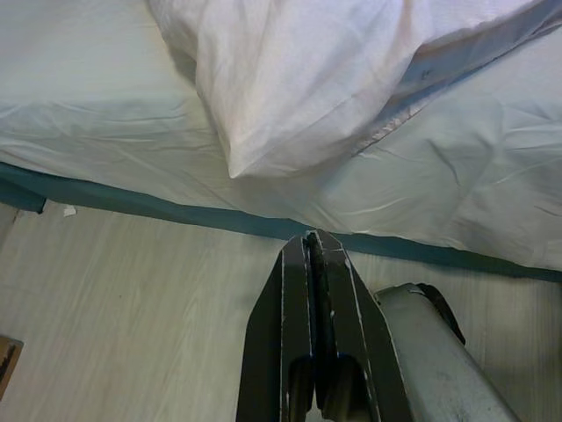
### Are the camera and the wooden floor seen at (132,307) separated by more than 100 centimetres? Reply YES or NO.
NO

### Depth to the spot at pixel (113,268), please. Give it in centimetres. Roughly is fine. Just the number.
80

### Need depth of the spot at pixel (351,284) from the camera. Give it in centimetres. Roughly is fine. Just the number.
8

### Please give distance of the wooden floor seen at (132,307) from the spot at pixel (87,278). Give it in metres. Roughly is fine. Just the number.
0.15

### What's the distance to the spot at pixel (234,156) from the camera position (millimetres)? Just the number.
224

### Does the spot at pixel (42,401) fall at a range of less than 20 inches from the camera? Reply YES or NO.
NO

